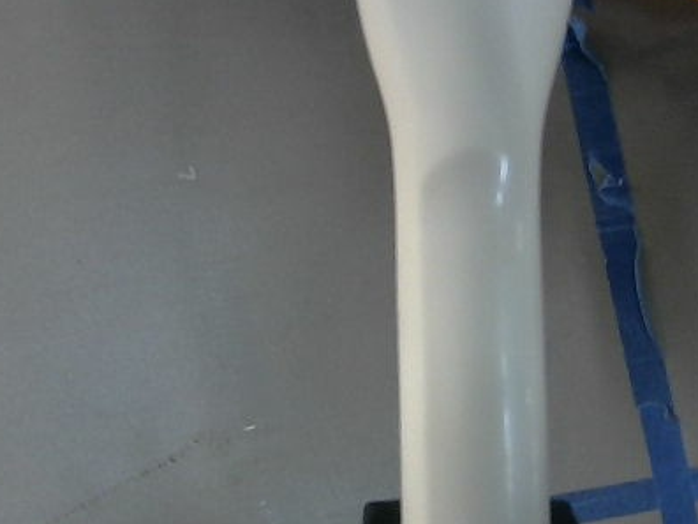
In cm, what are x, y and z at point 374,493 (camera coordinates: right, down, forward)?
(0.7, 6.7, 23.8)

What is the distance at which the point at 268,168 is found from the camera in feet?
0.732

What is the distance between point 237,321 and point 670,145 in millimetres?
127

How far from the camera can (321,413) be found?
235 mm

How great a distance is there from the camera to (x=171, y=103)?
0.734 feet

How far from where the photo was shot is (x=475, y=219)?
0.387 ft

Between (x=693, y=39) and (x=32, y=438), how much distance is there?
217 millimetres

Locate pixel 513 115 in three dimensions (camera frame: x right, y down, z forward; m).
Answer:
(0.024, -0.022, 0.119)

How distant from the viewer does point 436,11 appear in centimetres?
11.6

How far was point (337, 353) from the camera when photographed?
0.231 meters

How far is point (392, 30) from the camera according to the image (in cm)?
12.0

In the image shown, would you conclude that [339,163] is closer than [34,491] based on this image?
Yes

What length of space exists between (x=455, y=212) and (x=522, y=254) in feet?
0.040

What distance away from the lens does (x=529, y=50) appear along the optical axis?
0.392 ft

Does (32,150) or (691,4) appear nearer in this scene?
(691,4)

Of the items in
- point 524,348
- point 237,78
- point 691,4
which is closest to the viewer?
point 524,348

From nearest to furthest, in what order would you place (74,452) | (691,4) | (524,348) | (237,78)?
(524,348) < (691,4) < (237,78) < (74,452)

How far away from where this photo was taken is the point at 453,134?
0.118 metres

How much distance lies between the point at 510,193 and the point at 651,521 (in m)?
0.149

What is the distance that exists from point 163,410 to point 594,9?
0.533 feet

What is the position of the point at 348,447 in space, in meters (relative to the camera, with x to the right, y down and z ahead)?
(0.000, 0.053, 0.236)

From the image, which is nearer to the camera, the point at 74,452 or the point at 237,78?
the point at 237,78

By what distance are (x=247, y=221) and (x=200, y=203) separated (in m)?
0.014
